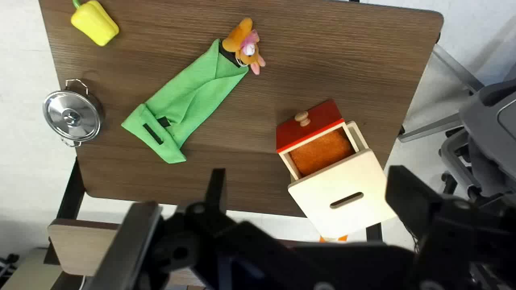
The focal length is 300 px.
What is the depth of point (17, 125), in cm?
134.7
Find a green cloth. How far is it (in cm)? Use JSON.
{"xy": [188, 98], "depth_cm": 51.6}
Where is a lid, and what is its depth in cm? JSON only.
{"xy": [70, 113], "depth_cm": 52.1}
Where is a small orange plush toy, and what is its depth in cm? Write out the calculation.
Location: (242, 39)
Edges: (237, 61), (259, 37)
Apparent size = √((259 - 237)² + (61 - 37)²) = 33 px
Real size ≈ 4.9 cm
Distance from the camera = focal length × real size / apparent size = 300 × 4.9 / 33 = 44.5 cm
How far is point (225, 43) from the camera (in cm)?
45.4
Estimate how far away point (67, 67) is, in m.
0.512
